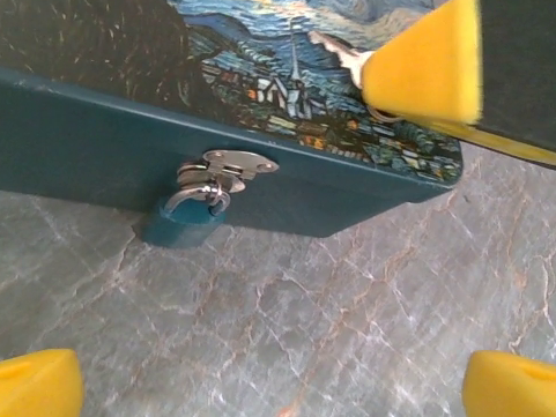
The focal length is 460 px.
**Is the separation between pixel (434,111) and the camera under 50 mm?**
no

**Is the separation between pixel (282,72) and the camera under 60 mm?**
no

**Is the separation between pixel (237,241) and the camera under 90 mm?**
no

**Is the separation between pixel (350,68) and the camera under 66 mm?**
no

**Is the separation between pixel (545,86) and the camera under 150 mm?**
yes

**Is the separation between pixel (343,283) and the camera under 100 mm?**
no

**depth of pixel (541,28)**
110 mm

